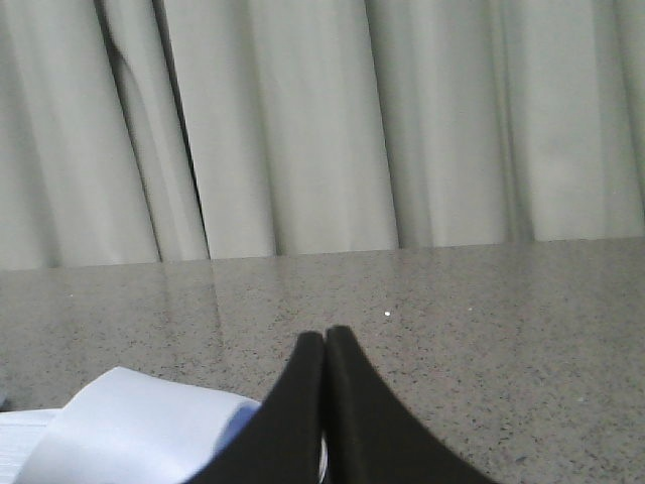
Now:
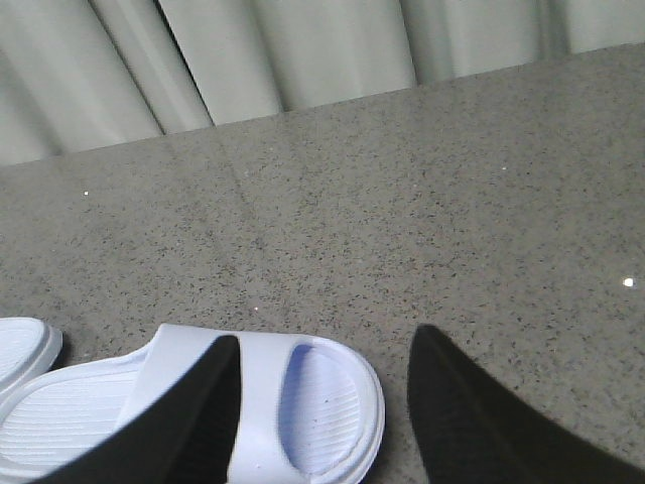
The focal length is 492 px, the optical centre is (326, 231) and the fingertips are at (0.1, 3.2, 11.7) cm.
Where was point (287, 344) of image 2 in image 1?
[233, 402]
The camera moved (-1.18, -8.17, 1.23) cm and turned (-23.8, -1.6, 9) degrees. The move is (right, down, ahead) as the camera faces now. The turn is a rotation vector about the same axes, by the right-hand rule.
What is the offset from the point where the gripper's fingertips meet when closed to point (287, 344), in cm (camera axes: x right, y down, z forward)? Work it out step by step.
Match in image 1: (233, 402)
Lens distortion: small
With the camera's turn undone = (233, 402) rotated by (23.8, 1.6, -9) degrees = (263, 202)
Parallax in y = 202 − 344 = -142 px
Pixels from centre = 202 − 231 = -29 px
Depth = (focal length × move down − pixels from centre × move ahead) ÷ parallax = (492 × (-8.17) − (-29) × 1.23) ÷ (-142) = (-4019.64 − (-35.67)) ÷ (-142) = -3983.97 ÷ (-142) = 28.1 cm
Right of the camera = (x − centre x) × depth ÷ focal length = (287 − 326) × 28.1 ÷ 492 = -2.2 cm
Down from the camera = (y − centre y) × depth ÷ focal length = (344 − 231) × 28.1 ÷ 492 = 6.5 cm
Offset = (right, down, depth) − fingertips = (-2.2, 6.5, 28.1) − (0.1, 3.2, 11.7) = (-2.3, 3.3, 16.4) cm
Between the fingers? no
